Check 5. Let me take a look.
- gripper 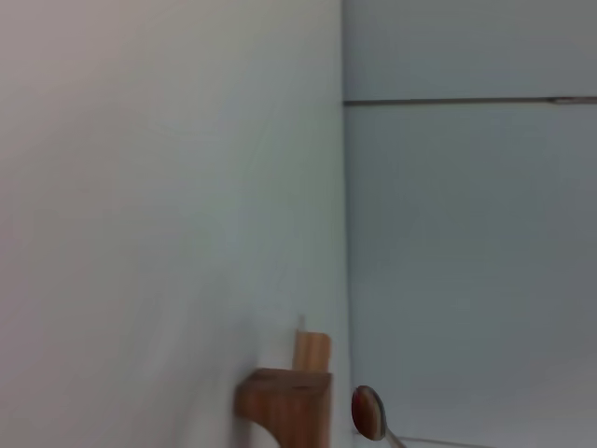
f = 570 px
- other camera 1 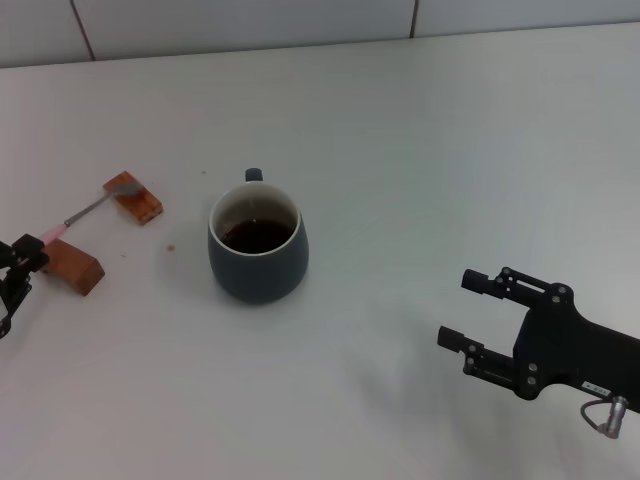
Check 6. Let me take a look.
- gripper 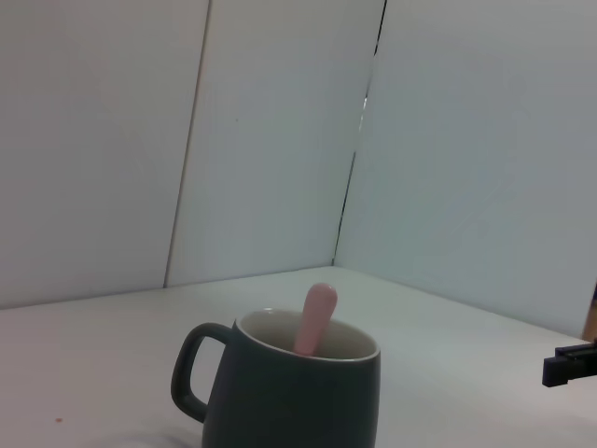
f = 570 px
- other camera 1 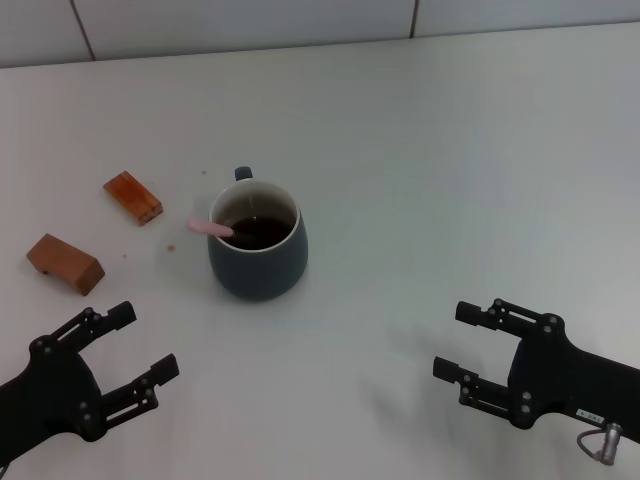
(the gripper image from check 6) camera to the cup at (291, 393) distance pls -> I'd say 0.277 metres.
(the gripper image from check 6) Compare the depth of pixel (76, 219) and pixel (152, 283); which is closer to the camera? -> pixel (76, 219)
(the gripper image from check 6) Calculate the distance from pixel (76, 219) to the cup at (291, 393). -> The distance is about 0.348 metres.
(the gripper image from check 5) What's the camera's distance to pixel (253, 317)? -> That's 0.226 metres.
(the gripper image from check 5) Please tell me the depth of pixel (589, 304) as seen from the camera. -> Its depth is about 0.510 metres.
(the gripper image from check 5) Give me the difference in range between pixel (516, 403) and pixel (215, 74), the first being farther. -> Looks like 0.410 metres.
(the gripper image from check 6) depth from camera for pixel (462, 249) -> I'd estimate 0.923 metres.
